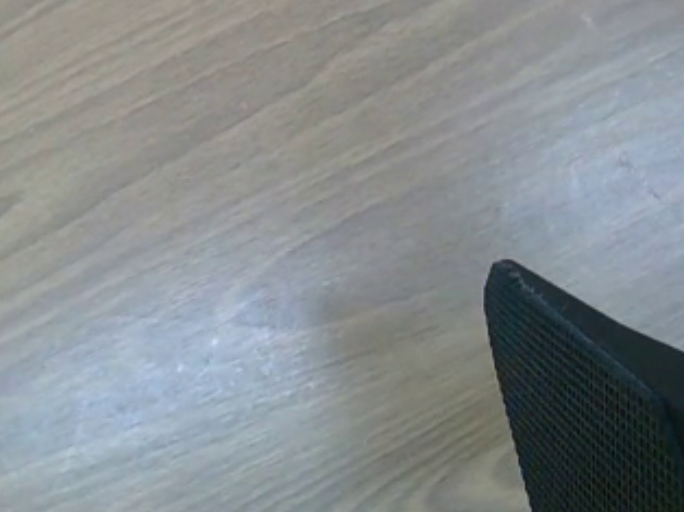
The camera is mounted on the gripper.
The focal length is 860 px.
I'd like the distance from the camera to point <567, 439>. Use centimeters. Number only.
12
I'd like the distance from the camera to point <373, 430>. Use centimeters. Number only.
25
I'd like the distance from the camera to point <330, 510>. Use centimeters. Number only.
25
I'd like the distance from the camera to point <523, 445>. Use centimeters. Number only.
14
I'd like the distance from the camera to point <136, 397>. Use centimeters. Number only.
26
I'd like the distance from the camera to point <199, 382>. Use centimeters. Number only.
26
